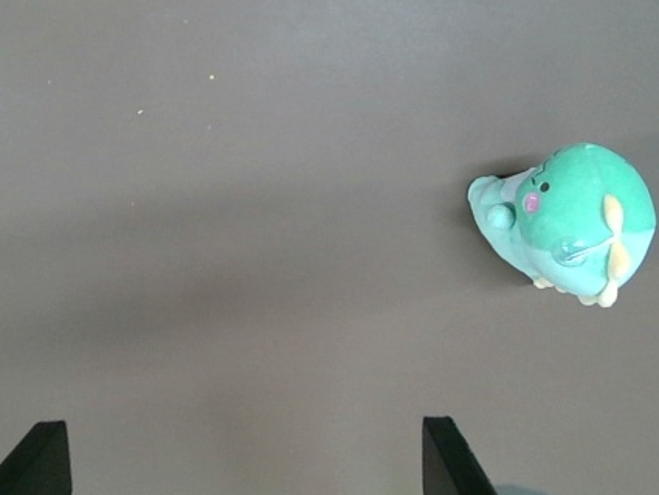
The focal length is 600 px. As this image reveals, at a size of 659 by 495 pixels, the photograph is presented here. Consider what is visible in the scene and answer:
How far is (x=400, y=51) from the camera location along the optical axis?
59.9 cm

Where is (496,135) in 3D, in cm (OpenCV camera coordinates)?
(17.2, -11.6, 62.5)

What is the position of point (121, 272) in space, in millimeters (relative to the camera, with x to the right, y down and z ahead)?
(-226, 27, 641)

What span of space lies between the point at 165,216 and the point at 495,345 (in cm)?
38.8

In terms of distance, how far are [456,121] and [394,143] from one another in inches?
2.63

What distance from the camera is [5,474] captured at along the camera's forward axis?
0.120 m

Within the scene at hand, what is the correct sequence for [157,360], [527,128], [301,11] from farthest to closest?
[157,360]
[527,128]
[301,11]

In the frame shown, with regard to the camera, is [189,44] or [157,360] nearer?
[189,44]

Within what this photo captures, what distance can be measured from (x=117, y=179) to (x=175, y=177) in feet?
0.205

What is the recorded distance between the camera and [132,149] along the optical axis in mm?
609

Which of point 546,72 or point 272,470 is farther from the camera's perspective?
point 272,470

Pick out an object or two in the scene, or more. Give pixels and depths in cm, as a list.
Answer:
- green plush dinosaur (568,222): 47.8 cm

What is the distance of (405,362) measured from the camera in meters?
0.684

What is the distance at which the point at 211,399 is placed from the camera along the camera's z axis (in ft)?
2.245

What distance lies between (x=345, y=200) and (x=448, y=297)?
0.156m

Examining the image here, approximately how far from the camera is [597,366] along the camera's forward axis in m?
0.698

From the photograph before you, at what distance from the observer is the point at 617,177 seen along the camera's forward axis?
0.472m

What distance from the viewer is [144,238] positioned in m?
0.633
